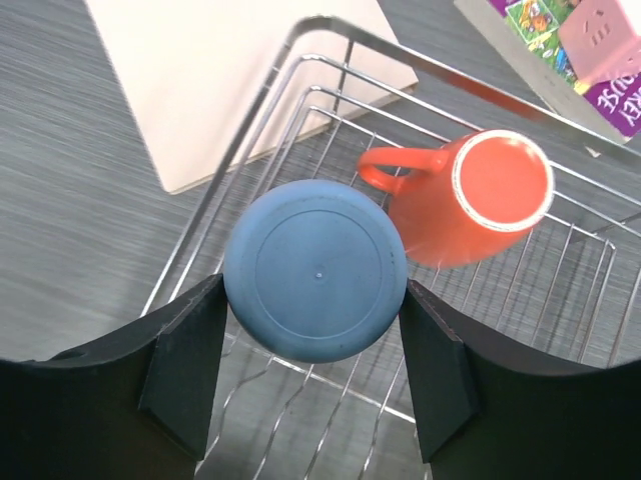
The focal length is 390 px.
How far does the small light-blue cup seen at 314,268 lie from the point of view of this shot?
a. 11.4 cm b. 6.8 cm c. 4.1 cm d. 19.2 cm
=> a
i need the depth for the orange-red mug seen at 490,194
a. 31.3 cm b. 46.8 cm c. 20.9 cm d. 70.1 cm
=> c
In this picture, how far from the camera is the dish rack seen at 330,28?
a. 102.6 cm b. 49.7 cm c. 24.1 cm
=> c
